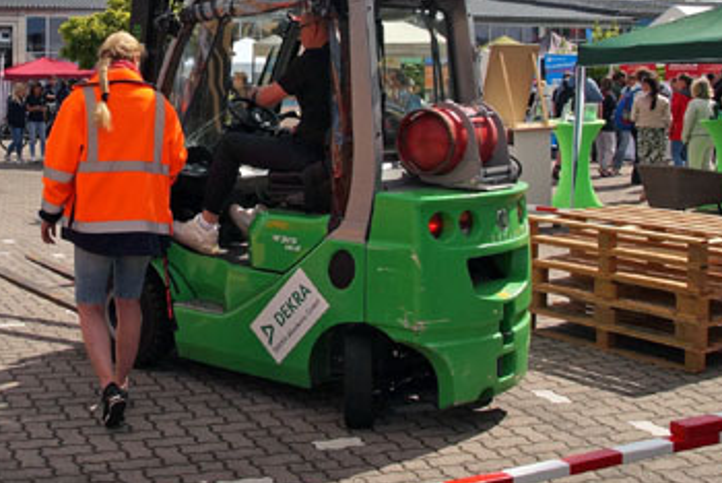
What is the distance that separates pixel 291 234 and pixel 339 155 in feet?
1.70

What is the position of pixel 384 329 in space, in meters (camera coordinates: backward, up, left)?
(-5.78, -0.43, -0.12)

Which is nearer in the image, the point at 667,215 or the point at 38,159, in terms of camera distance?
the point at 667,215

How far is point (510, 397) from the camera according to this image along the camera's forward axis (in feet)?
22.3

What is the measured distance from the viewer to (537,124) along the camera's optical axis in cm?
1461

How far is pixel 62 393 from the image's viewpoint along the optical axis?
659cm

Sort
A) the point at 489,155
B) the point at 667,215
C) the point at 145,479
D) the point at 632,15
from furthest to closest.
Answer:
the point at 632,15 > the point at 667,215 > the point at 489,155 > the point at 145,479

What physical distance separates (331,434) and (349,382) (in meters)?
0.27

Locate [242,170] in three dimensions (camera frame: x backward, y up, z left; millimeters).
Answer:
(-6917, 427, 712)

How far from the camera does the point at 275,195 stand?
638 centimetres

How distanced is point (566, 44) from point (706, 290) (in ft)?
77.4

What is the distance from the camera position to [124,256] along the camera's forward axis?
578 cm

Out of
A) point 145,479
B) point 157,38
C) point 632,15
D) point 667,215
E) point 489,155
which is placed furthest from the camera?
point 632,15

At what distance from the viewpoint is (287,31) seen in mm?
7025

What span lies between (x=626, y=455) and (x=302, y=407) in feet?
9.72

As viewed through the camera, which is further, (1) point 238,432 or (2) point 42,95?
(2) point 42,95

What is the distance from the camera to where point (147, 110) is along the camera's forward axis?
5.73 metres

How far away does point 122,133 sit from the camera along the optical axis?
5651 mm

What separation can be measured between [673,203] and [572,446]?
815 centimetres

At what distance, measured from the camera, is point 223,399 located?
6509mm

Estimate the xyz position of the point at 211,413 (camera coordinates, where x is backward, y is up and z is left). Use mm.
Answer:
(-6224, -920, 801)

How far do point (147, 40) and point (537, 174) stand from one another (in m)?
8.08
